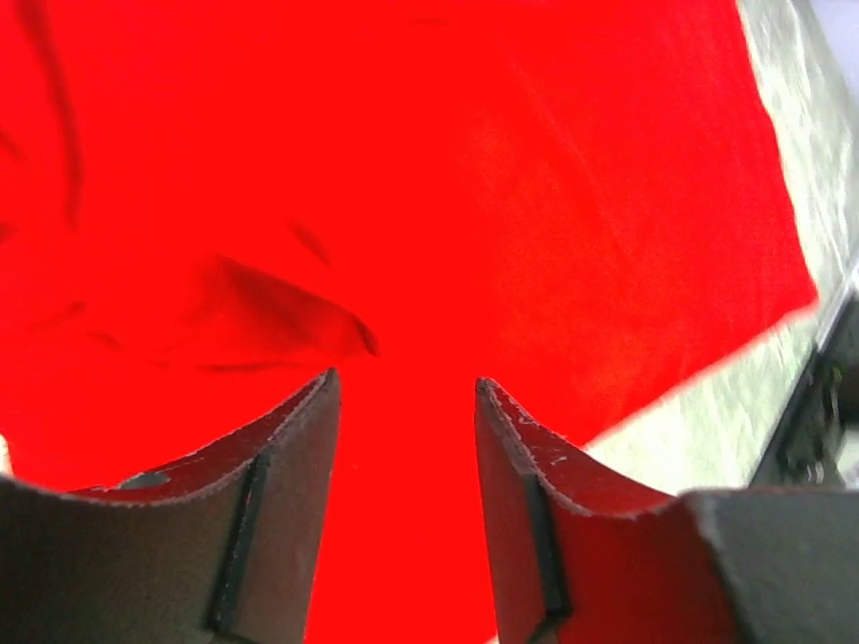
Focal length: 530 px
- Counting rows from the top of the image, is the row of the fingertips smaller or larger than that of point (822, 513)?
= smaller
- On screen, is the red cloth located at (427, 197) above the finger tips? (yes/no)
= yes
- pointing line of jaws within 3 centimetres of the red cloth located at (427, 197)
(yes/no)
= no
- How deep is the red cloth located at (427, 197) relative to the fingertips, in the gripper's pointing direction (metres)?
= 0.148
